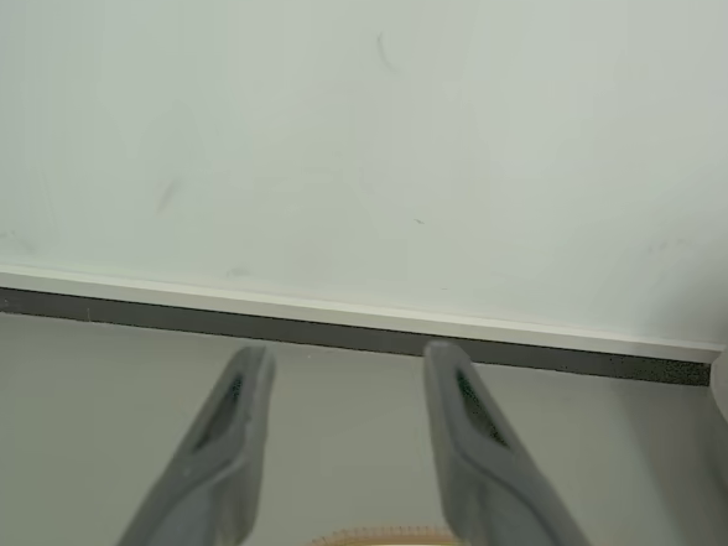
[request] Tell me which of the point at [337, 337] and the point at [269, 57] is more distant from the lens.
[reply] The point at [337, 337]
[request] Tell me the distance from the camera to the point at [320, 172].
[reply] 66.0cm
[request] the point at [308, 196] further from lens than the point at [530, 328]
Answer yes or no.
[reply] No
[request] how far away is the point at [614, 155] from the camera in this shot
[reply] 66.3cm
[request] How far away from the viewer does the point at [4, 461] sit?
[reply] 57.5cm
